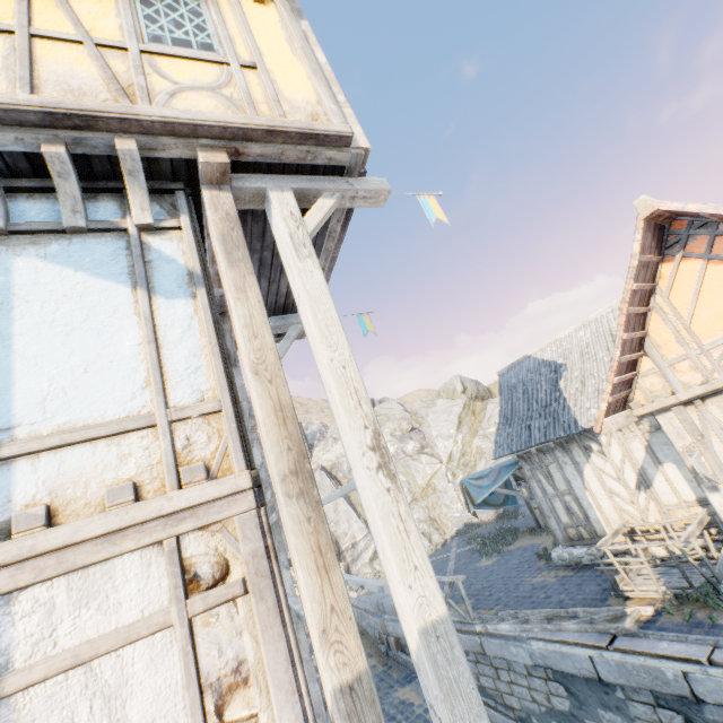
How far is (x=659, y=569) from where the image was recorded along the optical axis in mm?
8023

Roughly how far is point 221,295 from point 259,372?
2.63 m

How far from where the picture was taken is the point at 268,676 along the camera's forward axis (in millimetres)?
2082

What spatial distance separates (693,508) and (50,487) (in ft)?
38.3

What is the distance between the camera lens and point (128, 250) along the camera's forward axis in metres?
3.06

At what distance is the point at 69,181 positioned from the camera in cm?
292

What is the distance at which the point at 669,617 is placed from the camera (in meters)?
6.46

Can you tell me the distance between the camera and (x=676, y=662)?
5.23 meters

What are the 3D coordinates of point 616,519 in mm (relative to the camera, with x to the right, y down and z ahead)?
(6860, 4244, 9734)

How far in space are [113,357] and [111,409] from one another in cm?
40

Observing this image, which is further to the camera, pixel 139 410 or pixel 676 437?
pixel 676 437

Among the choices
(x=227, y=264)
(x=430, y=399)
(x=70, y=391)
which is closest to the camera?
(x=70, y=391)

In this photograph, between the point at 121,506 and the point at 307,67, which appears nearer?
the point at 121,506

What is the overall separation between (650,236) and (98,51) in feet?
25.0

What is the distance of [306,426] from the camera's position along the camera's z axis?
46.7 meters

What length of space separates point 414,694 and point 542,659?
4.72m

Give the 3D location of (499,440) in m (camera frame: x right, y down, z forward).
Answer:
(4.77, 2.71, 12.47)

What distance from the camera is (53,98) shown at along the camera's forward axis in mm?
2727

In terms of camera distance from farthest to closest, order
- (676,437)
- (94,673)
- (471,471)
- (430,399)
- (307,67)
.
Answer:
(430,399)
(471,471)
(676,437)
(307,67)
(94,673)

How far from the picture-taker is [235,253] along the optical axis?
123 inches

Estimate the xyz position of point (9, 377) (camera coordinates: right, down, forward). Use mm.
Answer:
(-2327, 108, 2391)

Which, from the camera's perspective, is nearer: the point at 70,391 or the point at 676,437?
the point at 70,391

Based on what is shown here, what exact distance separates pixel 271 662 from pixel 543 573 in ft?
37.3
